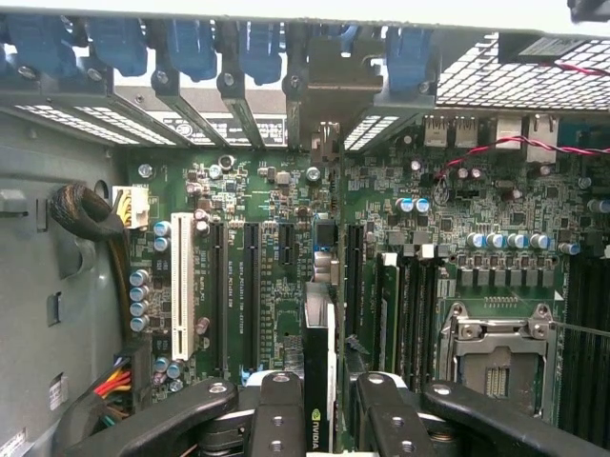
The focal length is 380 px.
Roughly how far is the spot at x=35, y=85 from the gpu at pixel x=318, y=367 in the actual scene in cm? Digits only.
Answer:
13
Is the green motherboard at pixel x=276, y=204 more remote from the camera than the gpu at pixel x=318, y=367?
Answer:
Yes.
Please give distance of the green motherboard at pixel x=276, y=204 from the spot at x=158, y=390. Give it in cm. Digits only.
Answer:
14
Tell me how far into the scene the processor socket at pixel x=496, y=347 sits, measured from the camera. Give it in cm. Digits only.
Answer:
24
